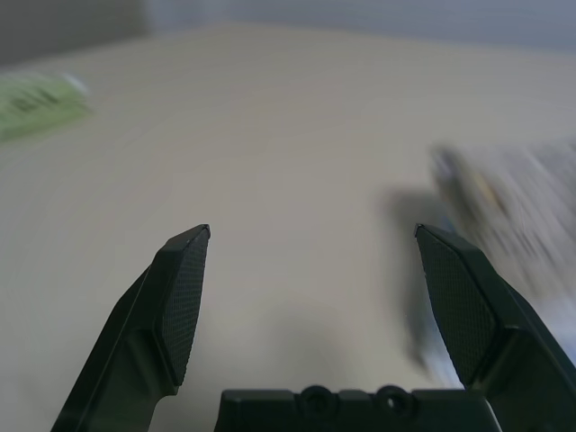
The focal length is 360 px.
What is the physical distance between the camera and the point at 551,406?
65mm

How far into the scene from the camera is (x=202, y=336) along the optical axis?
23.2 cm

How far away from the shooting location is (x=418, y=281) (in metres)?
0.26

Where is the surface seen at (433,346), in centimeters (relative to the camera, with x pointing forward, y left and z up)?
(22.2, -9.5, -8.2)

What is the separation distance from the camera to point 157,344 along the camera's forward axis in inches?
3.23

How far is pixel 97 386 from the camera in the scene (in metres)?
0.07

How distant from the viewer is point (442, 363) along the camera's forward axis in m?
0.21

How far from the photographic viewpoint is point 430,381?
205mm

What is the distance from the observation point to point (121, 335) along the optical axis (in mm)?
78

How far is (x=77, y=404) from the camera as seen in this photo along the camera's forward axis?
0.212 feet
